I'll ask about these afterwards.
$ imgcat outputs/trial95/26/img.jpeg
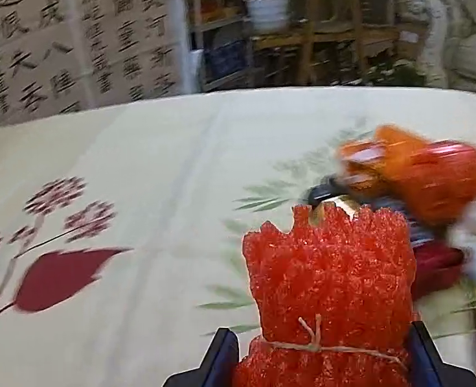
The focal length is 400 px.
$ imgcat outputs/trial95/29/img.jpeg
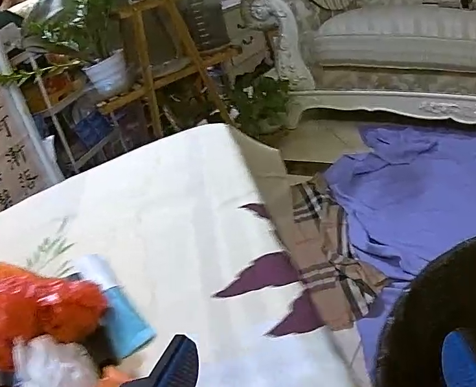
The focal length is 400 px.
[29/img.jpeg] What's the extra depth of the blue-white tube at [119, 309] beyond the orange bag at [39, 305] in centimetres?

Around 4.0 centimetres

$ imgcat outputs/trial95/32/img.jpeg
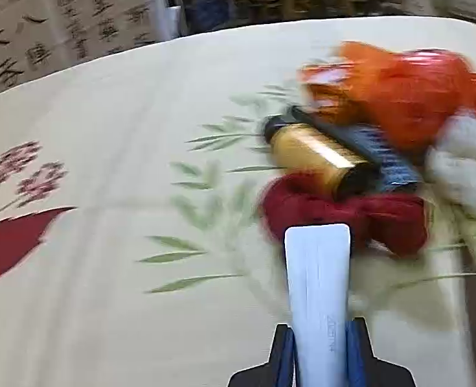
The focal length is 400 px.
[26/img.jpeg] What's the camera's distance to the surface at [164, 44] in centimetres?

Around 116.1 centimetres

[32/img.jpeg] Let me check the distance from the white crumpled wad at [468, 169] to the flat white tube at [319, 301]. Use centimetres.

Around 9.2 centimetres

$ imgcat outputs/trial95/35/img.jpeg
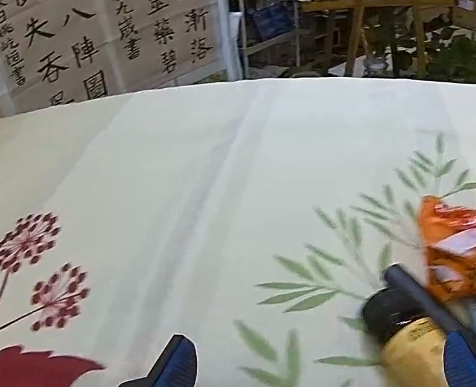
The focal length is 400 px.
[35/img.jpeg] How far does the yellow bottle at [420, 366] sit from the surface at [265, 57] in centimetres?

Around 149.4 centimetres

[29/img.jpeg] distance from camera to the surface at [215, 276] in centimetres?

Around 23.2 centimetres

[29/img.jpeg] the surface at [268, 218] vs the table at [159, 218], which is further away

The table at [159, 218]

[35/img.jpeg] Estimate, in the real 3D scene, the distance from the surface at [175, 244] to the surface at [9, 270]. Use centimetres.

Around 11.9 centimetres

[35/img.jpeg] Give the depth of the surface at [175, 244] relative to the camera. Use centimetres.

Around 21.5 centimetres

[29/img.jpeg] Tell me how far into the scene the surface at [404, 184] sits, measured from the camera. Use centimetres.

Around 124.8 centimetres

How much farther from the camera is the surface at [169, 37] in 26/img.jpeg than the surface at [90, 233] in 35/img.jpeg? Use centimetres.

92.5 centimetres

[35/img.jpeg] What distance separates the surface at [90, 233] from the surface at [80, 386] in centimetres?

Around 10.1 centimetres

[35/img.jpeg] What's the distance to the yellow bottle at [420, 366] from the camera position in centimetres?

Around 11.8 centimetres

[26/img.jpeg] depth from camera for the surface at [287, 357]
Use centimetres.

Around 9.1 centimetres

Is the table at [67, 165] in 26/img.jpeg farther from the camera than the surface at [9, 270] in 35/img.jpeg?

Yep

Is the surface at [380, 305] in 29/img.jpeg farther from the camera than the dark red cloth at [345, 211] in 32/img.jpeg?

Yep

